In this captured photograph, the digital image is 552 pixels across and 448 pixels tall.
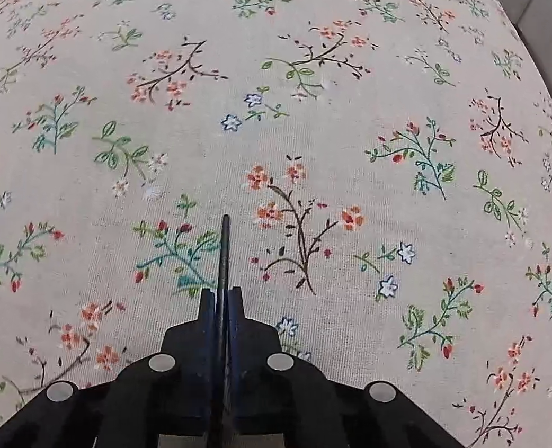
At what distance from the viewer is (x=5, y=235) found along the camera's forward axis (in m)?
0.123

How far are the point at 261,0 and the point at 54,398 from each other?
0.781 feet

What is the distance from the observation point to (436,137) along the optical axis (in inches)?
6.22

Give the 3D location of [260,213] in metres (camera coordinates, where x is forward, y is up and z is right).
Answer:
(0.137, 0.004, -0.006)

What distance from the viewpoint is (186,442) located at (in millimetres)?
102

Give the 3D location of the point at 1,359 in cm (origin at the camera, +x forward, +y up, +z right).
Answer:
(10.3, -6.6, -12.5)

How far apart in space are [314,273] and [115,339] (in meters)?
0.085

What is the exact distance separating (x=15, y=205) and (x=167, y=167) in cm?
8.5

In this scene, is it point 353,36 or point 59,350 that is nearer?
point 59,350

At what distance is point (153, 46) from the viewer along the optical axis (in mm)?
166

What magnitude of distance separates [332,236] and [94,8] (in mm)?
235

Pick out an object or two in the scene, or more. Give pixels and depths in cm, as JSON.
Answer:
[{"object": "thin black chopstick", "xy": [224, 249], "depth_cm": 12.9}, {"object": "floral-cloth bench", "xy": [276, 32], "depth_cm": 17.5}]

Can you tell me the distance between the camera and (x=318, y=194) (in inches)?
5.60

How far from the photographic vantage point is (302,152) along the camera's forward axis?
14.8 centimetres

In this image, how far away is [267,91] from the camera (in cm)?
15.9

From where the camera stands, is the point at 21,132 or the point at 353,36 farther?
the point at 353,36

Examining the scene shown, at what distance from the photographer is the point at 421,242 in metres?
0.139
